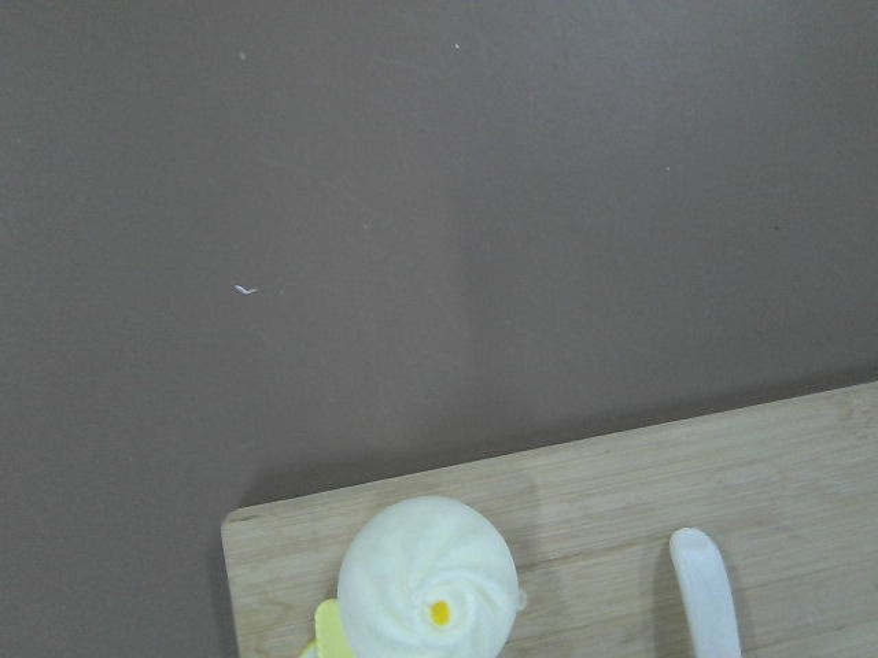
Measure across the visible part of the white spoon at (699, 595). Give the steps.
Physical span ≈ 1.7 cm
Edge pixels: (683, 599), (728, 589)
Span in pixels = √((728 - 683)² + (599 - 589)²) = 46 px
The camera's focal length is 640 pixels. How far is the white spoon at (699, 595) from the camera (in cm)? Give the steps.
Depth = focal length × physical span / span in pixels = 640 × 1.7 / 46 = 23.7 cm
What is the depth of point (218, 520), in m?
0.24
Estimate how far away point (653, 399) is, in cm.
25.8
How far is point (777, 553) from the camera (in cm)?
24.0
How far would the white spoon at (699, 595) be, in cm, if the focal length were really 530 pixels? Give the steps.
Depth = focal length × physical span / span in pixels = 530 × 1.7 / 46 = 19.6 cm
